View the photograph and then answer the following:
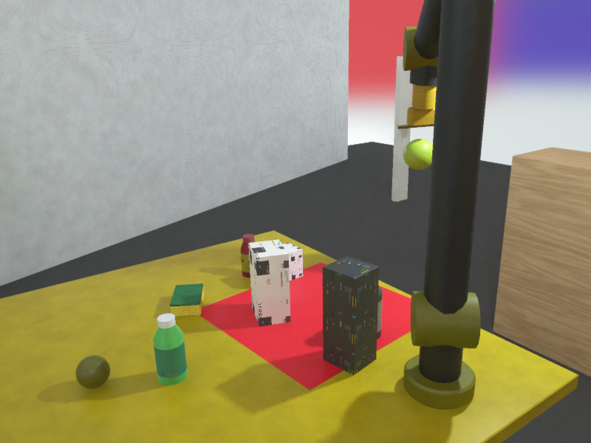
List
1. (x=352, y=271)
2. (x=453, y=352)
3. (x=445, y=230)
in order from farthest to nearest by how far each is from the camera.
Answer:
(x=352, y=271)
(x=453, y=352)
(x=445, y=230)

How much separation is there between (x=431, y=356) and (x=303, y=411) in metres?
0.226

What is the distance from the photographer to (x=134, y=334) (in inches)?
41.71

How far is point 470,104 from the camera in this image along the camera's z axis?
0.684 meters

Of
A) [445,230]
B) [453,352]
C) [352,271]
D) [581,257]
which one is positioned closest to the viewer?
[445,230]

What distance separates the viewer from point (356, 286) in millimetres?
855

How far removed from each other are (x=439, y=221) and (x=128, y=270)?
0.931 m

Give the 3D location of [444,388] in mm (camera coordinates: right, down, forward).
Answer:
(238, 268, 811)

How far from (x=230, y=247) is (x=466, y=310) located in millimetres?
876

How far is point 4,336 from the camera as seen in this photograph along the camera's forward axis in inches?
41.99

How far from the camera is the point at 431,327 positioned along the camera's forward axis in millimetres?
787

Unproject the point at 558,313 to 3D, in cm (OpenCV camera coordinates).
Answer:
(105.7, 37.0, 203.9)

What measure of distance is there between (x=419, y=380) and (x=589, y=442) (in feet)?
3.974

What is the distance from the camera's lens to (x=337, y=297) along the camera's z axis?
2.914ft

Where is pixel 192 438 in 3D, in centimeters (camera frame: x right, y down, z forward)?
(-15.6, 32.9, 76.9)

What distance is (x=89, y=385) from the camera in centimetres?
86.7

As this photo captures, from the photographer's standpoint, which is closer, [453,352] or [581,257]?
[453,352]

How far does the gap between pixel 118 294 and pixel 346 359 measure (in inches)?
24.50

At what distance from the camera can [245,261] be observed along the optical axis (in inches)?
51.34

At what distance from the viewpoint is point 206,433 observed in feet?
2.549

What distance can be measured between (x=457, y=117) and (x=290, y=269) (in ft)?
2.264

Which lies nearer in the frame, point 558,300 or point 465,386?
point 465,386

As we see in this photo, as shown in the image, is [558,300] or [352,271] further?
[558,300]
